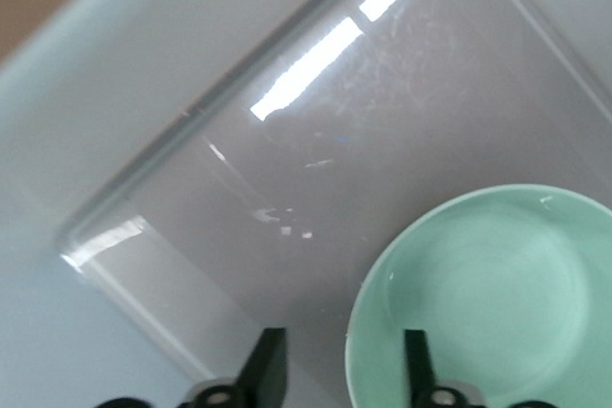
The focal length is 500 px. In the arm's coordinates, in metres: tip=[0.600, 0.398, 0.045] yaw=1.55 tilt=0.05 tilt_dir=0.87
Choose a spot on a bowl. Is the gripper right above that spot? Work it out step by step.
Bowl: at (540, 298)
Where the gripper would land: (345, 332)
Offset right in the image ~ 0.086 m
Offset up in the image ~ -0.005 m, ignoring height (the point only appears above the landing spot because of the viewpoint)
Image right, in the arm's axes = (cos(yaw), sin(yaw)) = (cos(1.55), sin(1.55)) = (0.021, 1.000)
Image up, in the arm's axes = (-sin(yaw), cos(yaw)) = (-1.000, 0.021)
Move = offset right * image right + offset up * image up = 0.086 * (0.021, 1.000) + (-0.005) * (-1.000, 0.021) = (0.007, 0.086) m
Target = tip + move = (0.600, 0.398) + (0.007, 0.086) = (0.607, 0.484) m
Length of the move = sqrt(0.007**2 + 0.086**2) = 0.086 m
Lined up (within 0.02 m)? 0.086 >= 0.02, so no
